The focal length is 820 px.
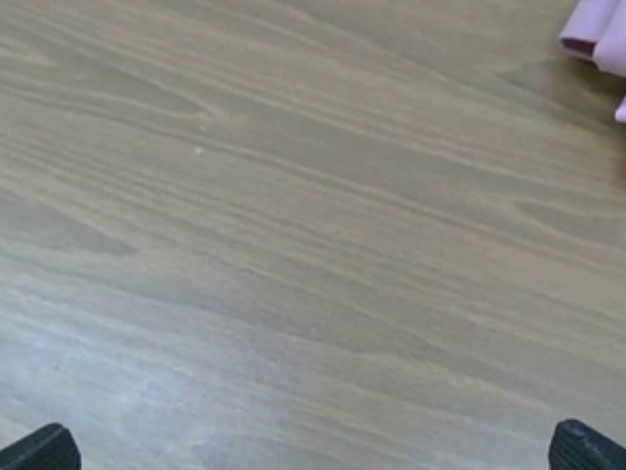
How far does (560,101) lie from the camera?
14.48 inches

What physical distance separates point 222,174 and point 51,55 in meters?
0.10

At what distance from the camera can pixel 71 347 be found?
1.113 feet

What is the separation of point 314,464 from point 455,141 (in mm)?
153

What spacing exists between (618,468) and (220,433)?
0.749 ft

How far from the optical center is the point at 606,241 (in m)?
0.34

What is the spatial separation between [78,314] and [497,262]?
0.18 meters

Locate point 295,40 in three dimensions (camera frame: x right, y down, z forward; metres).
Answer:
(-0.008, -0.088, 0.390)

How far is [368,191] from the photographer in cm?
35.8

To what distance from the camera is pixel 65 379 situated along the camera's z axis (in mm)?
334

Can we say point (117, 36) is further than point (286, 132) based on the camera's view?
Yes

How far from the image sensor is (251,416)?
322 millimetres

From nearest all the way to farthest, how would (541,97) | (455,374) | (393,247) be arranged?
(455,374), (393,247), (541,97)

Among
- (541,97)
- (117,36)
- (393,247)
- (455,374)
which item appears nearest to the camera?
(455,374)

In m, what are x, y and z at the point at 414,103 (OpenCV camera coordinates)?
(0.045, -0.058, 0.373)

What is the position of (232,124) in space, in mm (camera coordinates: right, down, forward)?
(-36, -48, 376)

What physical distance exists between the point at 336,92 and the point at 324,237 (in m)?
0.07

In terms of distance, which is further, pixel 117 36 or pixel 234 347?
pixel 117 36

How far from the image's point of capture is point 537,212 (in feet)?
1.14

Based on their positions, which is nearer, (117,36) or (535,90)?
(535,90)

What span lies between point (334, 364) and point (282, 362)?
2.1 centimetres

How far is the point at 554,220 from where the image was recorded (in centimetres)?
34.6

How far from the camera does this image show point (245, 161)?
1.206ft
